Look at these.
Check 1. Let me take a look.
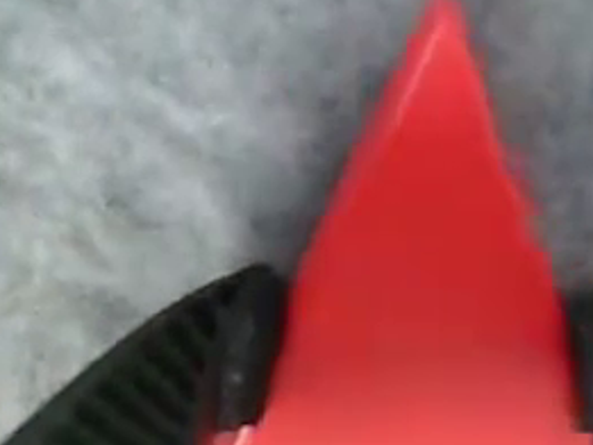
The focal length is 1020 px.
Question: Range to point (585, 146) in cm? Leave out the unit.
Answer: 10.7

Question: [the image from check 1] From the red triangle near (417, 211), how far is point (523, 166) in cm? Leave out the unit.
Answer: 1.5

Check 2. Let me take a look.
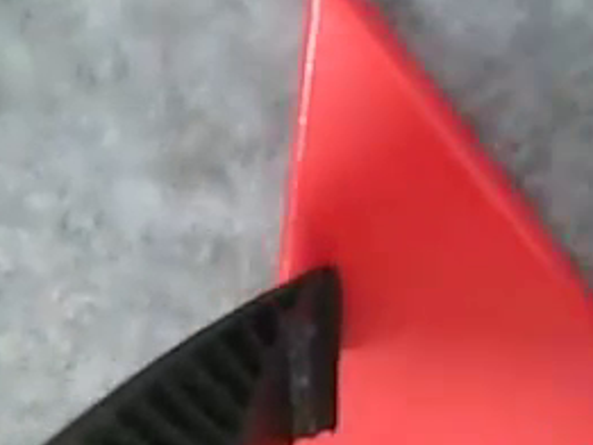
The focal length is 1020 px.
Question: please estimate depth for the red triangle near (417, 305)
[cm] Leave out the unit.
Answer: 12.0

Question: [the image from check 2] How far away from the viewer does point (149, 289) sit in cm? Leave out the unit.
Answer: 12.7

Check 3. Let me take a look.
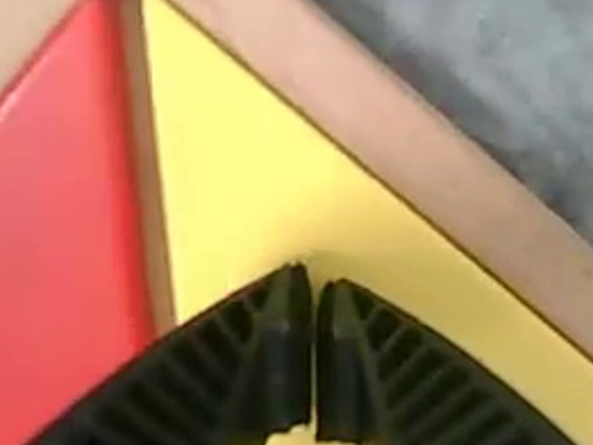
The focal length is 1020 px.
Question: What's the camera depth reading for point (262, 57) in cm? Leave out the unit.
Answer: 11.5

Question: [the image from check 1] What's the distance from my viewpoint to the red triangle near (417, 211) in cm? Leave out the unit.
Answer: 10.3

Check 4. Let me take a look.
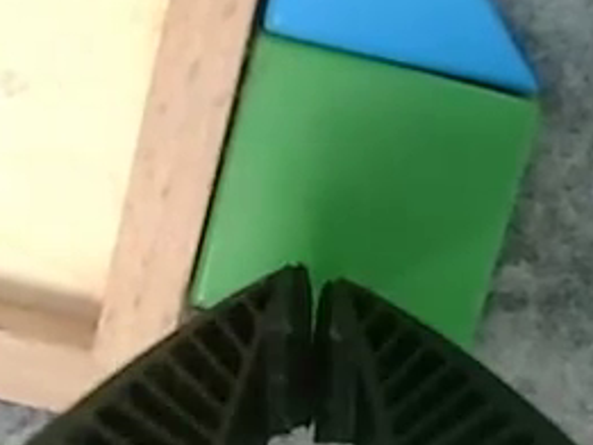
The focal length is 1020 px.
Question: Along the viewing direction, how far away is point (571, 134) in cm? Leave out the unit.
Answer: 13.1

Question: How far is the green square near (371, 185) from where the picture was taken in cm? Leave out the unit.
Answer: 12.5

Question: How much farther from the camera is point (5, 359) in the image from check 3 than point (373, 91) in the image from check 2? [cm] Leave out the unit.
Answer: 2.2

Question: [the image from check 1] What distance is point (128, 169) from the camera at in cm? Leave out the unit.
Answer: 11.3

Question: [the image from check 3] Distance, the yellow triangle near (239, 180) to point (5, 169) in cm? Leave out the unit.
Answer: 2.6

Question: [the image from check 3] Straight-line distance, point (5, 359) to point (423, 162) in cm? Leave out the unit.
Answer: 5.5

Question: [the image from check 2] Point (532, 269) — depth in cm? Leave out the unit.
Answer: 11.5

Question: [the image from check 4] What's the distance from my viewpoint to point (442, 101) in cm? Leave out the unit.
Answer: 12.1

